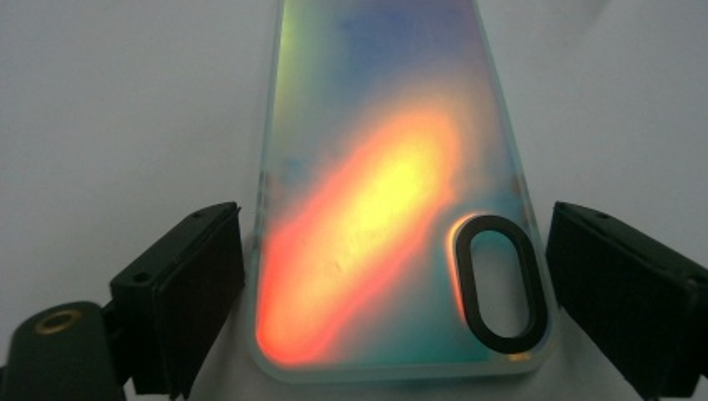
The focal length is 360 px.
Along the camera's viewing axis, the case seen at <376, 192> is 10 centimetres out.
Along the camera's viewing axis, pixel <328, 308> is 9 centimetres out.
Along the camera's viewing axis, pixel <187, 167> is 12 centimetres out.
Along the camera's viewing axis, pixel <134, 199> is 11 centimetres out.
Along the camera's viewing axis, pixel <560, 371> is 8 centimetres out.
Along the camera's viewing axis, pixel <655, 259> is 6 centimetres out.
